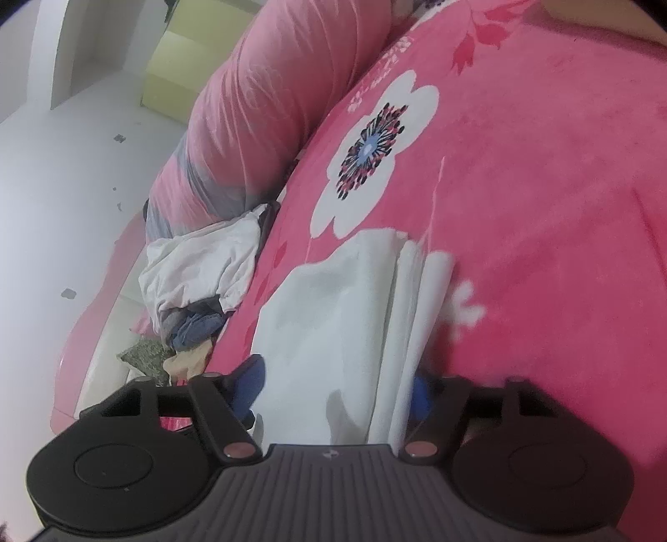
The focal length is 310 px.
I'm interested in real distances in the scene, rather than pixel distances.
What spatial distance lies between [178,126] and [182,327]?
1987mm

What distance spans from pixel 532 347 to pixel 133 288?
1.574 meters

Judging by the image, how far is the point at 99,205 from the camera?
1388 millimetres

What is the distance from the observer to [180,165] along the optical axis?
0.688 meters

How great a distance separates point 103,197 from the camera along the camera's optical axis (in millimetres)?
1415

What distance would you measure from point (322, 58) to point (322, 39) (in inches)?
1.64

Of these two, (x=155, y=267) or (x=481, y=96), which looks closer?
(x=481, y=96)

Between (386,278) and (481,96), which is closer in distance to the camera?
(386,278)

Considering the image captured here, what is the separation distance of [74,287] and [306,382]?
5.178 ft

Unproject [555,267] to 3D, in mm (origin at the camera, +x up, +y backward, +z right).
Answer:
(7, -99, 88)

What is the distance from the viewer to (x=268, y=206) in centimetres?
69.6

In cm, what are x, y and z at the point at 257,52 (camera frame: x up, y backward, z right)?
(44.1, -45.5, -14.0)

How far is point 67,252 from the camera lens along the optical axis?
46.47 inches

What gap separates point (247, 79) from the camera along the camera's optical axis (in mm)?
488

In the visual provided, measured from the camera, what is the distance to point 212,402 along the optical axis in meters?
0.075

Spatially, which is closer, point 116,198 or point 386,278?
point 386,278

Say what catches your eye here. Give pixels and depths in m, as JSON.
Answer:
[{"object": "bulky pink quilt roll", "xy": [259, 117], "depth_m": 0.551}]

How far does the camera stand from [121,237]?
1.383m
